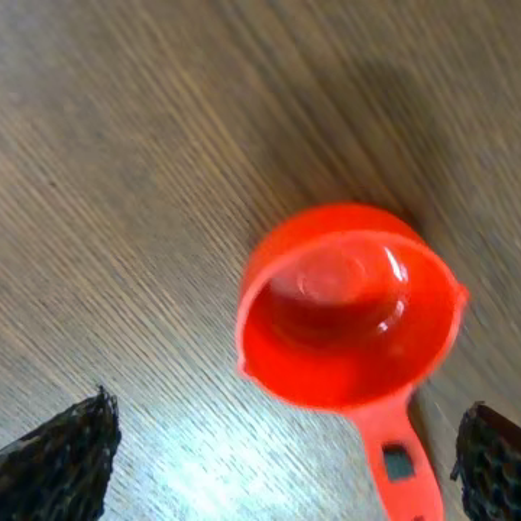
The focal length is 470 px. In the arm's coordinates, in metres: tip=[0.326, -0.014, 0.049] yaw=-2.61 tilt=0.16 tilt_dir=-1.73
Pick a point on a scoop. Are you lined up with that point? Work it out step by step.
Scoop: at (350, 304)
Going straight down, the gripper lands at: (275, 314)
Offset right in the picture: about 0.023 m
Offset up in the picture: about 0.002 m
Picture right, in the arm's axes = (cos(yaw), sin(yaw)) = (cos(-2.61), sin(-2.61)) = (-0.862, -0.507)
Picture up, in the arm's axes = (-sin(yaw), cos(yaw)) = (0.507, -0.862)
Move = offset right * picture right + offset up * picture up = 0.023 * (-0.862, -0.507) + 0.002 * (0.507, -0.862) = (-0.019, -0.013) m
Target = tip + move = (0.326, -0.014) + (-0.019, -0.013) = (0.307, -0.027) m
Length of the move = sqrt((-0.019)^2 + (-0.013)^2) = 0.023 m
Lined up (within 0.02 m)? 0.023 >= 0.02, so no
